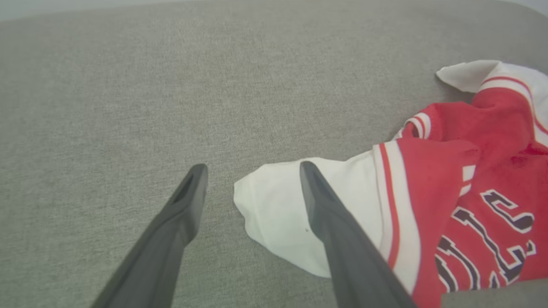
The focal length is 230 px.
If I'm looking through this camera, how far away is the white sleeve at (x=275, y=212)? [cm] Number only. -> 15.3
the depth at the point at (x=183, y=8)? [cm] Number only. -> 29.9
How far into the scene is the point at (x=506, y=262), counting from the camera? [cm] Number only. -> 15.5
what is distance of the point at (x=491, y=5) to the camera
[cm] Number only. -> 42.3
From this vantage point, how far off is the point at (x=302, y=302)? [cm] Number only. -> 15.0
